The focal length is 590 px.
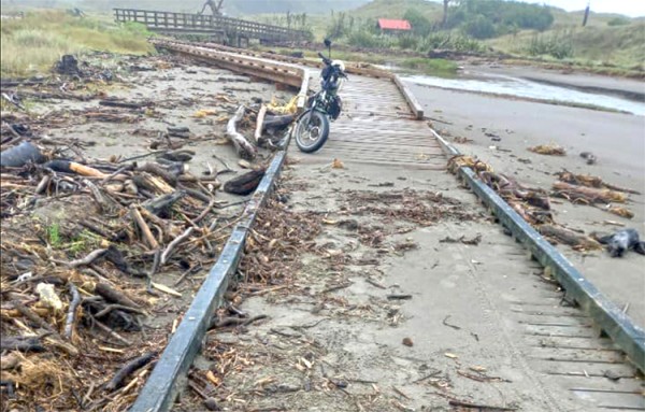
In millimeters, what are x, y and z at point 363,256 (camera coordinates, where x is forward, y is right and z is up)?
(5109, 356, -434)

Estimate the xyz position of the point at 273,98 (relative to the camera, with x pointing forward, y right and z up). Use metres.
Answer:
(16.09, -1.32, 2.91)

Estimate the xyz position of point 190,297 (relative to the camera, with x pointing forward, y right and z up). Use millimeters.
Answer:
(4547, -1007, -699)

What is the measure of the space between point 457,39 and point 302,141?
52.1 metres

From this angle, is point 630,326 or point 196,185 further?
point 196,185

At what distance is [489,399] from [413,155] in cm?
627

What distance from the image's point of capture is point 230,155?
32.0 ft

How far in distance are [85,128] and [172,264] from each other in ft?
18.5

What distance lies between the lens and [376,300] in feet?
14.1

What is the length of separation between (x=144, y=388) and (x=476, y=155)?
10.4 meters

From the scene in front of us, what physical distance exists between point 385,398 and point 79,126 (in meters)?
8.19

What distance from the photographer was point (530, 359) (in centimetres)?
359

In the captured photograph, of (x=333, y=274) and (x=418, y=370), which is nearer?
(x=418, y=370)

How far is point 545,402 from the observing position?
3.17m

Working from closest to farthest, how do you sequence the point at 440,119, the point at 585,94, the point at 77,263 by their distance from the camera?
the point at 77,263
the point at 440,119
the point at 585,94

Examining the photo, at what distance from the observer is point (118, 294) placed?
160 inches

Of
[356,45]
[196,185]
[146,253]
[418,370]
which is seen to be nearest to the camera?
[418,370]

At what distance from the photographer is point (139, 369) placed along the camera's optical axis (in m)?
3.25

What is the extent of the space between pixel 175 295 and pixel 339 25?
2479 inches

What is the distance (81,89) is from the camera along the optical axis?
43.4 feet

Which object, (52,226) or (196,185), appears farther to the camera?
(196,185)

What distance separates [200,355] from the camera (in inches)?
133

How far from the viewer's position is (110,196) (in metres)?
5.41
